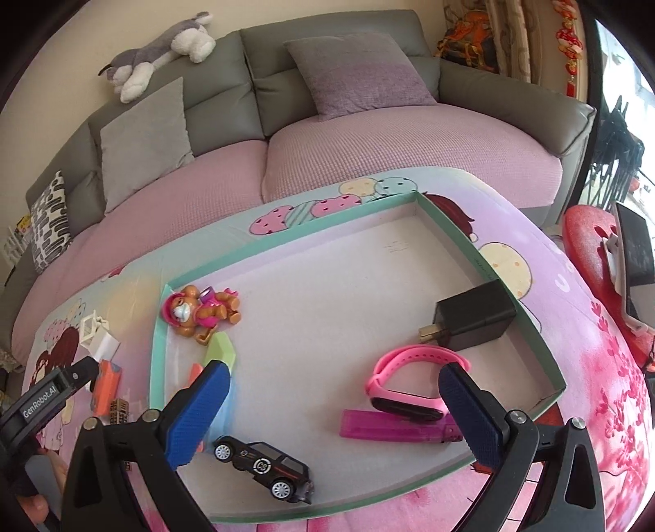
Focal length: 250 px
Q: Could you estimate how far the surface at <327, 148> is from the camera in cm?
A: 45.0 cm
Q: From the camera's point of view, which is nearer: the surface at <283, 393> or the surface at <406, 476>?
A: the surface at <406, 476>
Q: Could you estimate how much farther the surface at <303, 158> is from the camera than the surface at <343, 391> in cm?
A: 28.3 cm
